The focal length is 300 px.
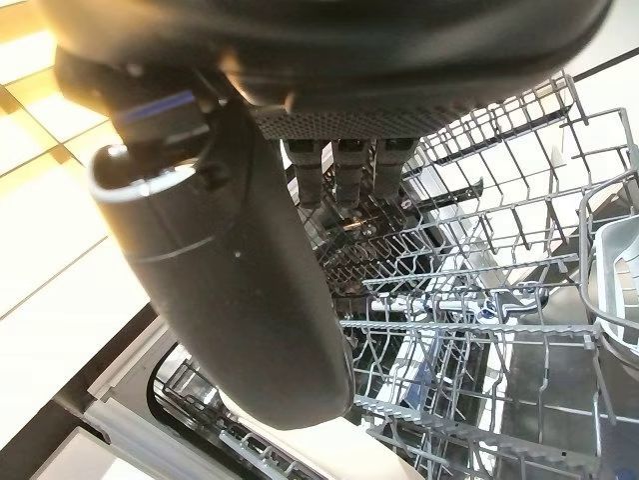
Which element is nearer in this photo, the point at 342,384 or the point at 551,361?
the point at 342,384

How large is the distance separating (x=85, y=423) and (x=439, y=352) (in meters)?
0.362

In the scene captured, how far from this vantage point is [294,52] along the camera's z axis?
44mm

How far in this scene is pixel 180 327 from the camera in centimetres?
6.5

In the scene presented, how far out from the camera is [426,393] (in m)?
0.338

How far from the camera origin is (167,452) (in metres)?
0.274

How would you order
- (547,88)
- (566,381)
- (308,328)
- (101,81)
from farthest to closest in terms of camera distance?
1. (547,88)
2. (566,381)
3. (308,328)
4. (101,81)

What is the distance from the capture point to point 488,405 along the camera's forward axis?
0.973 feet

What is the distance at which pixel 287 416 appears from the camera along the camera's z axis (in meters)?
0.088

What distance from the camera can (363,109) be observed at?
6.1 cm

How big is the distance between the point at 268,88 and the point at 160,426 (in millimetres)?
333

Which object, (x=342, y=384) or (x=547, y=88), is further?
(x=547, y=88)

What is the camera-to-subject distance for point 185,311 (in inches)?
2.41

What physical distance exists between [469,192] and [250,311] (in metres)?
0.551

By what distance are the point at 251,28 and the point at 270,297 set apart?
47 mm

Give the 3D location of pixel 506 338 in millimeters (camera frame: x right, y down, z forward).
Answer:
(204, 98, 331)

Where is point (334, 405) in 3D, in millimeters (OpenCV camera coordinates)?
(5, 49, 94)

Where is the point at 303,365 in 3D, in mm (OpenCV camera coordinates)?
(-4, 30, 78)

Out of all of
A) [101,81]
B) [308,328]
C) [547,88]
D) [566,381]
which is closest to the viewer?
[101,81]

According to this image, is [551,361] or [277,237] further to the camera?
[551,361]

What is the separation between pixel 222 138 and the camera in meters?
0.049

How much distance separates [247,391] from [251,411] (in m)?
0.012

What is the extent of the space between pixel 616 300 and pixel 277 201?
345 millimetres
